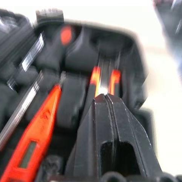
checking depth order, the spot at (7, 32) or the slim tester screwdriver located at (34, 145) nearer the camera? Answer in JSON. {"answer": "slim tester screwdriver located at (34, 145)"}
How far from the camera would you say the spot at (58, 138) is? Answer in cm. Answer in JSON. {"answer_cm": 9.3}
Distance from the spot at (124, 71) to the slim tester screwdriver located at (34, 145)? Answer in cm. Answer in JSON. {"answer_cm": 9.8}
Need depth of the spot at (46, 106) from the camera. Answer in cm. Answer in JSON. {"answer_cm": 10.2}
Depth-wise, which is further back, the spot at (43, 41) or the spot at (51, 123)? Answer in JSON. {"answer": "spot at (43, 41)"}
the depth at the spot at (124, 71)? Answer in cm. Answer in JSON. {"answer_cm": 14.0}
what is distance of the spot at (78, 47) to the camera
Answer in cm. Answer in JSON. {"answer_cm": 15.7}
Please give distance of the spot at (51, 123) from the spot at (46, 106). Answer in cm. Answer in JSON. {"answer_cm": 1.4}
